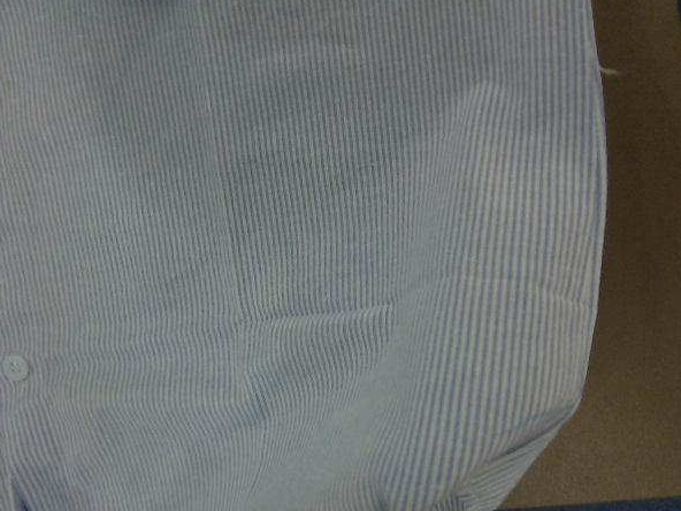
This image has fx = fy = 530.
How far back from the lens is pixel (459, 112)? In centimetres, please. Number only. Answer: 20.8
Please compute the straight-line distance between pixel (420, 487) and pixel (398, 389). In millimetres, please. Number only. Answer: 29
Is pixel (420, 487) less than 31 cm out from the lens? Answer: yep
